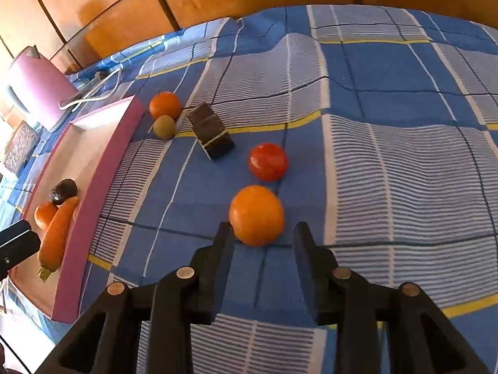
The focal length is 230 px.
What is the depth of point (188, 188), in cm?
19.5
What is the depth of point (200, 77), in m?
0.31
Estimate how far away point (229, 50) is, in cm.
32.3
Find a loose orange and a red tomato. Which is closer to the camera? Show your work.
Loose orange: pixel (257, 215), depth: about 13.4 cm
Red tomato: pixel (268, 162), depth: about 16.6 cm
Depths: 13.4 < 16.6
Closer: loose orange
